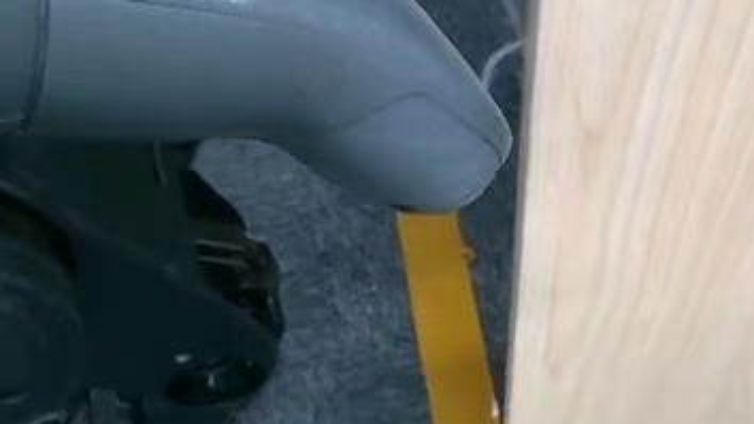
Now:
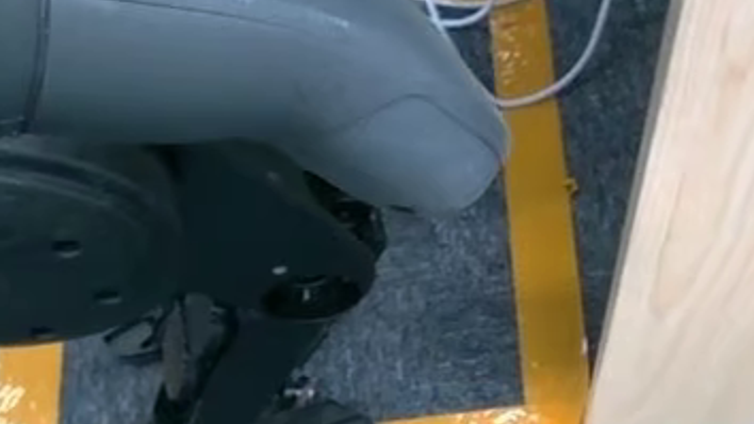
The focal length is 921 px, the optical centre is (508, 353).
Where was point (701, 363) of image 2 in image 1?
[605, 413]
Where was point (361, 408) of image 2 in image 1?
out of view
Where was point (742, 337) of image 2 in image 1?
[640, 384]
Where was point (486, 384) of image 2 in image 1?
out of view
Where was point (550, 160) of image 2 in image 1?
[446, 232]
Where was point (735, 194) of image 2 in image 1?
[611, 250]
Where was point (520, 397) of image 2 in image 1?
out of view
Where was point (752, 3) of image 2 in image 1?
[597, 74]
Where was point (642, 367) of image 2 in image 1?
[548, 423]
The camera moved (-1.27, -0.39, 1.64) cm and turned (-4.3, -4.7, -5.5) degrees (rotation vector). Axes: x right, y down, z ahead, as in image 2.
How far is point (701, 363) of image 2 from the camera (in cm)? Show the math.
Same point in image 1: (605, 413)
Lens distortion: small
With the camera's turn undone = (605, 413) rotated by (4.3, 4.7, 5.5) degrees = (679, 357)
Parallax in x = 679 - 701 = -22 px
Pixels from centre = 679 - 508 = 171 px
Depth = (focal length × move right - pixels from centre × move ahead) / parallax = (921 × (-1.27) - 171 × 1.64) / (-22) = (-1169.67 - 280.44) / (-22) = -1450.11 / (-22) = 65.9 cm
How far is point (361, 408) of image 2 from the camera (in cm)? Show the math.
Same point in image 1: out of view, so can't triangulate
Depth by eye ≈ 81.2 cm
